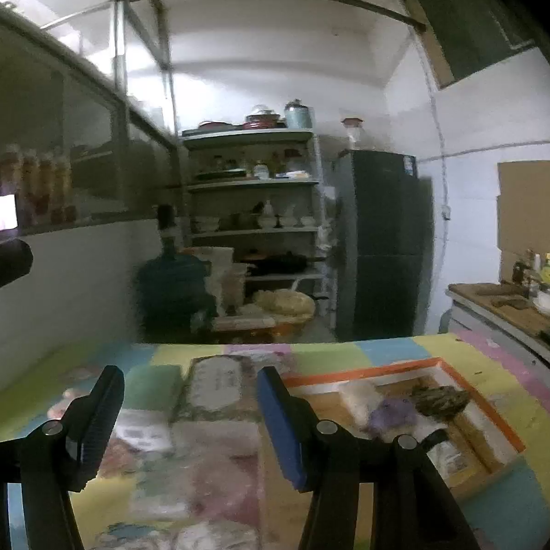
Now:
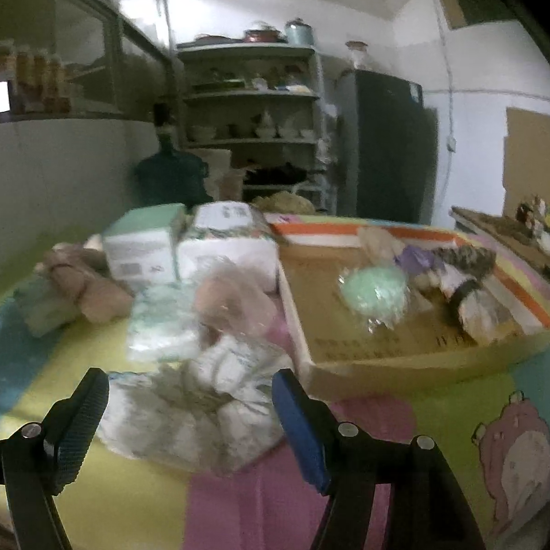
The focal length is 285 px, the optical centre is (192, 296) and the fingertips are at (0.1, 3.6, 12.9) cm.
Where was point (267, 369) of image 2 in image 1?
[235, 542]
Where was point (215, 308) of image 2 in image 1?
[201, 492]
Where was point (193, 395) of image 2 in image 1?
out of view
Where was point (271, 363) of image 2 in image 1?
[238, 538]
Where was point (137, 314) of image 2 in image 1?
[139, 482]
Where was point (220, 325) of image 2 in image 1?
[205, 501]
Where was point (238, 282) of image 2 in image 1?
[221, 467]
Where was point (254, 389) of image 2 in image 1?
out of view
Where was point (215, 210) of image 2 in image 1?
[208, 376]
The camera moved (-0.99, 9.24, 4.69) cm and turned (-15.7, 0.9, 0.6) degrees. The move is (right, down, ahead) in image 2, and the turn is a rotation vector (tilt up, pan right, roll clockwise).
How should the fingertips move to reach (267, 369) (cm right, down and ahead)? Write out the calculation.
Match in image 1: (235, 542)
Lens distortion: too large to triangulate
Estimated depth ≈ 14.5 cm
Right of the camera ≈ 4.0 cm
Down from the camera ≈ 3.9 cm
Offset = (right, down, depth) - fingertips = (4.0, 3.9, 14.5) - (0.1, 3.6, 12.9) = (3.9, 0.3, 1.6) cm
Would closing now pinch that exact spot? maybe
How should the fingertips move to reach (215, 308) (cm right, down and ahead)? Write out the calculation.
Match in image 1: (201, 492)
Lens distortion: too large to triangulate
Estimated depth ≈ 18.4 cm
Right of the camera = (x - centre x) · depth / focal length = (215 - 192) · 18.4 / 285 = 1.5 cm
Down from the camera = (y - centre y) · depth / focal length = (308 - 296) · 18.4 / 285 = 0.8 cm
Offset = (right, down, depth) - fingertips = (1.5, 0.8, 18.4) - (0.1, 3.6, 12.9) = (1.4, -2.8, 5.5) cm
Would closing now pinch that exact spot? no
